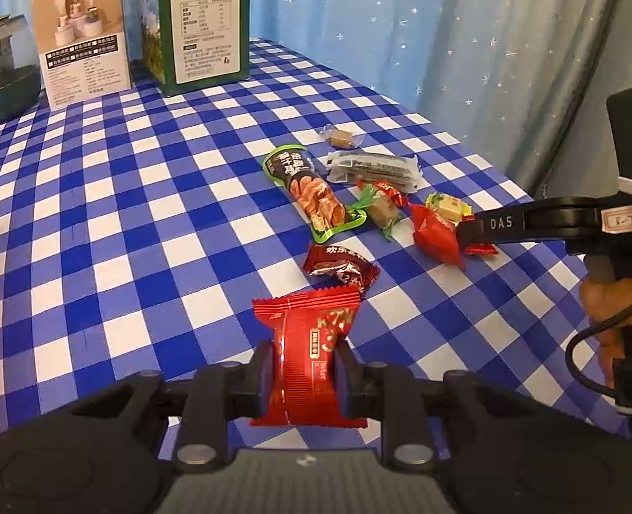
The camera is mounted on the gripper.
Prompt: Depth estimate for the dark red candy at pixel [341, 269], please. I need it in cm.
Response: It's about 24.9 cm away.

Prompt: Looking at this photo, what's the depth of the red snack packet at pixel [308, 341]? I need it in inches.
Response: The camera is 5.4 in from the red snack packet at pixel [308, 341].

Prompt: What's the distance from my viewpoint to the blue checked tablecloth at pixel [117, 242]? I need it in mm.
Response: About 262 mm from the camera.

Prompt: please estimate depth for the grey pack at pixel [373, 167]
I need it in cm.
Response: The camera is 32.6 cm from the grey pack at pixel [373, 167].

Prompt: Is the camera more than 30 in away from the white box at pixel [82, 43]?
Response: nope

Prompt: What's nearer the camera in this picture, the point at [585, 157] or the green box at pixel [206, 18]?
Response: Going with the green box at pixel [206, 18].

